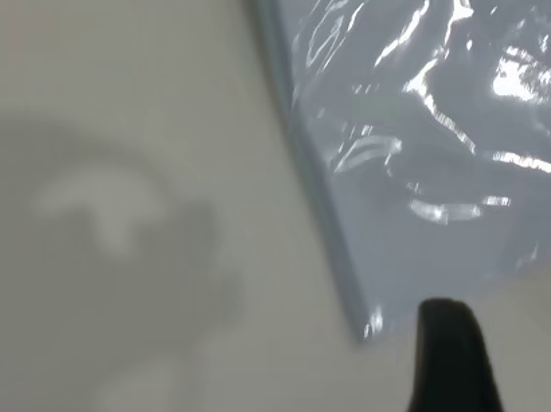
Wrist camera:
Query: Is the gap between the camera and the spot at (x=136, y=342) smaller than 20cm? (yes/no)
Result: No
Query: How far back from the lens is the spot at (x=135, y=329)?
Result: 37.3cm
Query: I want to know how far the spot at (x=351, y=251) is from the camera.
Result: 40.1cm
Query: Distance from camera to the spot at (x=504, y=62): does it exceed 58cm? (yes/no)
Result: No
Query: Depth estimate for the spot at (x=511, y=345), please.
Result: 42.8cm
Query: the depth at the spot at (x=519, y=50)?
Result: 41.8cm
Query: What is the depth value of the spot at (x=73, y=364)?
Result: 36.5cm
